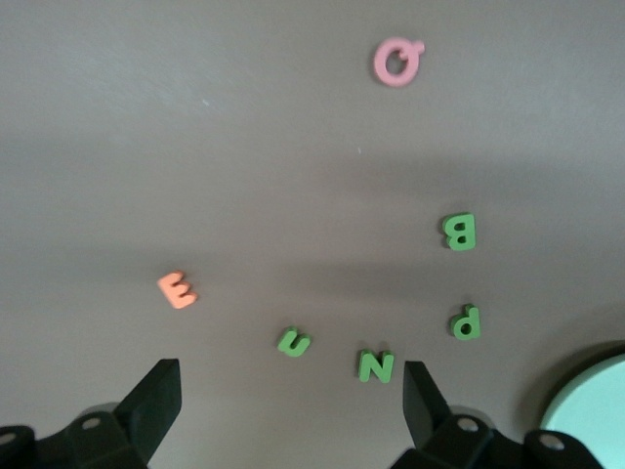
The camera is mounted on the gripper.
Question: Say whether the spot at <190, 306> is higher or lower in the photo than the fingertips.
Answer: Higher.

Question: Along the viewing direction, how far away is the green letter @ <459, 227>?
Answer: Around 32.5 centimeters.

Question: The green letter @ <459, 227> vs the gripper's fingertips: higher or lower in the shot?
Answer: Higher.

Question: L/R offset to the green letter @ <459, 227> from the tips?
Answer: Right: 13.4 centimeters.

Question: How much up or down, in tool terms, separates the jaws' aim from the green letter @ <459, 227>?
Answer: Up: 5.8 centimeters.

